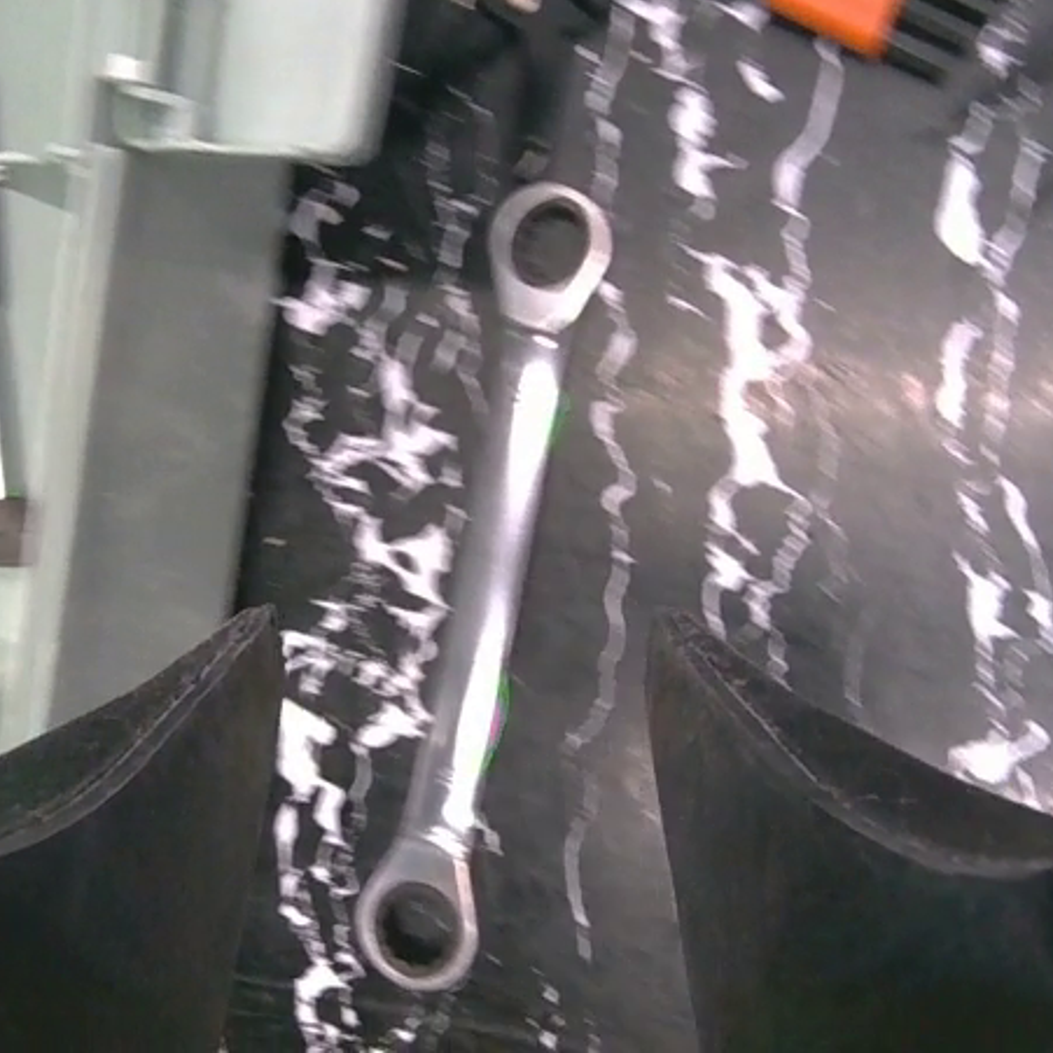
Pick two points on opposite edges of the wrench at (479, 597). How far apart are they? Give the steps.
Real size ≈ 23.3 cm
Edge pixels: (405, 989), (559, 184)
Size in pixels = √((559 − 405)² + (989 − 184)²) = 820 px
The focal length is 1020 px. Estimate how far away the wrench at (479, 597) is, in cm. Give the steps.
Depth = focal length × real size / size in pixels = 1020 × 23.3 / 820 = 29.0 cm
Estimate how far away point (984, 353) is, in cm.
25.8
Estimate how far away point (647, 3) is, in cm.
28.2
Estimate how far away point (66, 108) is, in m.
0.328
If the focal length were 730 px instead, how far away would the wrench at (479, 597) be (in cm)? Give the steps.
Depth = focal length × real size / size in pixels = 730 × 23.3 / 820 = 20.7 cm
